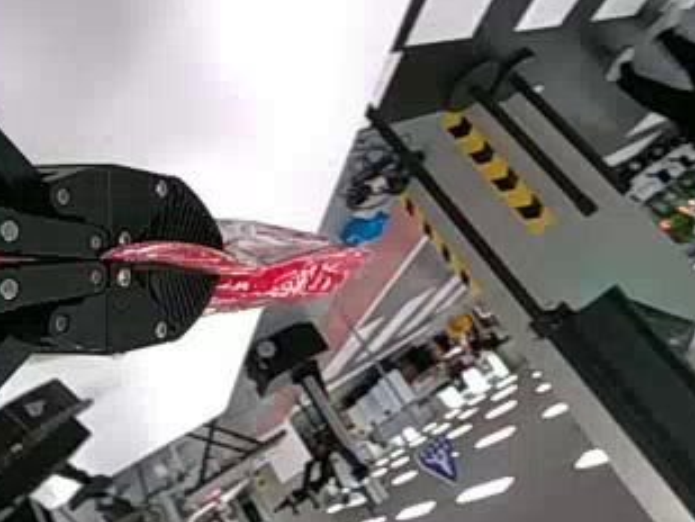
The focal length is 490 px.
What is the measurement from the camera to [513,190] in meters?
2.40

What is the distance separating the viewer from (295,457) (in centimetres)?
596.2

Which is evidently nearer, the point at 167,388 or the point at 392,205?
the point at 167,388

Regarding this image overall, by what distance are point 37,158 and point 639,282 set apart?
261.1 cm

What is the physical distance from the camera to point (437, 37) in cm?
195.8

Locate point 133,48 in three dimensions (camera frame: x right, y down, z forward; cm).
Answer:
(-16.8, -16.8, 39.0)

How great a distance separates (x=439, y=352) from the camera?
11.77 meters

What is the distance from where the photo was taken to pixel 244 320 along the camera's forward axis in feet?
3.95

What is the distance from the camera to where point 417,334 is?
34.196 ft

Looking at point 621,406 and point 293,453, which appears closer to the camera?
point 621,406

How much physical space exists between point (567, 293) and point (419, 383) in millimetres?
9709

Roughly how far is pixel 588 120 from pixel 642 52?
0.75 metres

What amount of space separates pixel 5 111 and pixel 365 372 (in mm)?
10189

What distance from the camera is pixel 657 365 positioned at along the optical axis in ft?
4.76

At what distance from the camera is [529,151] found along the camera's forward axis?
2.25 m

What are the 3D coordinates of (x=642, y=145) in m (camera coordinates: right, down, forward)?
(4.650, -1.833, 7.405)

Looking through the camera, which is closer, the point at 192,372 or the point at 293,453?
the point at 192,372
